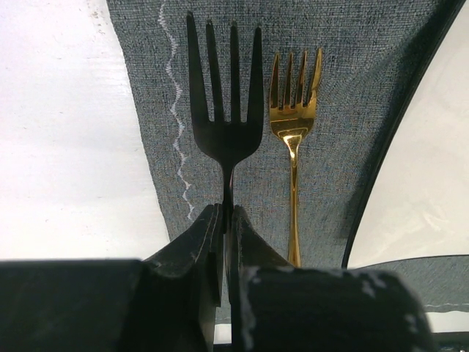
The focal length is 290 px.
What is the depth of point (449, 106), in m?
0.138
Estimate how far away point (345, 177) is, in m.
0.183
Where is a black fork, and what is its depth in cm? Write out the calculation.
Location: (229, 142)
Opposite edges: (192, 123), (262, 120)
Size in pixels = √((262 − 192)² + (123 − 120)²) = 70 px
True size ≈ 2.9 cm
Distance from the camera = focal length × true size ÷ size in pixels = 290 × 2.9 ÷ 70 = 12.0 cm
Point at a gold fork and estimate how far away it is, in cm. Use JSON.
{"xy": [292, 121], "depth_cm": 15.0}
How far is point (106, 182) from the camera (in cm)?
18.3
